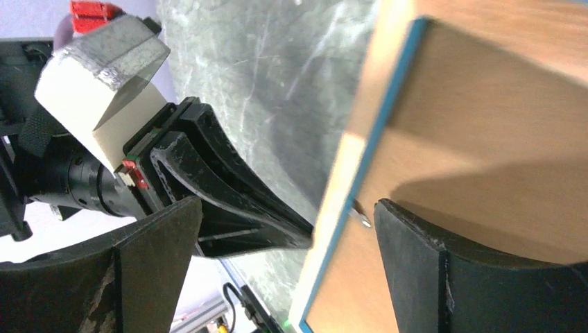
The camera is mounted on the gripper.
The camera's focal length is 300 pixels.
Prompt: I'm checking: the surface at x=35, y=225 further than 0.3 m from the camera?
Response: Yes.

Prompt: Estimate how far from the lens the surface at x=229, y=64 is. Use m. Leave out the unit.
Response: 0.275

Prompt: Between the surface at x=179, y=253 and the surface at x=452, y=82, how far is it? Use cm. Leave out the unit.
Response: 12.7

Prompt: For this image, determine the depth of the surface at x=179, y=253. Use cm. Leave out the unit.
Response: 12.3

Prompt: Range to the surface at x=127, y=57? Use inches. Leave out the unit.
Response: 4.8

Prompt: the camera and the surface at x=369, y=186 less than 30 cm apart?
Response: Yes.

